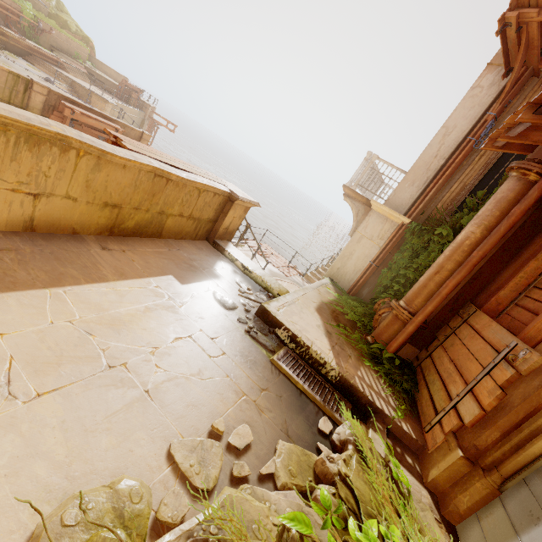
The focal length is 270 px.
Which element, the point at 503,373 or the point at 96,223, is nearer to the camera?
the point at 503,373

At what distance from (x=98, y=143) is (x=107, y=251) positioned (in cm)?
122

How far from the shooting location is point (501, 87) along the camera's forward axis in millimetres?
6109

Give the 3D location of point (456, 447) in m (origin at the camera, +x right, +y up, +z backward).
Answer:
(1.94, -1.85, -2.84)

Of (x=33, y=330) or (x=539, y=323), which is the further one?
(x=539, y=323)

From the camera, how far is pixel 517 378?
2.80 m

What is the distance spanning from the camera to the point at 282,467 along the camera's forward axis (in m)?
2.13

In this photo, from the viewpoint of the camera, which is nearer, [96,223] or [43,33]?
[96,223]

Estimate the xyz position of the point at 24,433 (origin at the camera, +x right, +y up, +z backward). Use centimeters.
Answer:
(-136, -90, -150)

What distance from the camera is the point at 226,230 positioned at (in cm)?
564

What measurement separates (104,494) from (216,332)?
1.85 metres

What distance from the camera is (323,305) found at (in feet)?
18.4

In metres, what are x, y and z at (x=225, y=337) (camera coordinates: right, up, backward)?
(-0.54, -0.79, -3.21)

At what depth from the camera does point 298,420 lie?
273 cm

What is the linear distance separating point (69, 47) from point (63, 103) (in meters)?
23.7

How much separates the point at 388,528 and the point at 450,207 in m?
6.88

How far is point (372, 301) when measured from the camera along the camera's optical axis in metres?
6.95

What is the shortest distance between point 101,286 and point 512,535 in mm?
4202

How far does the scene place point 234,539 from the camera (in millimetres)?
1412

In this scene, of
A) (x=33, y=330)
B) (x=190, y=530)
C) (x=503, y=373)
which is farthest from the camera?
(x=503, y=373)

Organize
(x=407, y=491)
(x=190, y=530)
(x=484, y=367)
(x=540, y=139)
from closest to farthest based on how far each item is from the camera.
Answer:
1. (x=190, y=530)
2. (x=407, y=491)
3. (x=484, y=367)
4. (x=540, y=139)

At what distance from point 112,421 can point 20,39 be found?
31.6m

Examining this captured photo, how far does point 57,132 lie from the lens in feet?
8.18
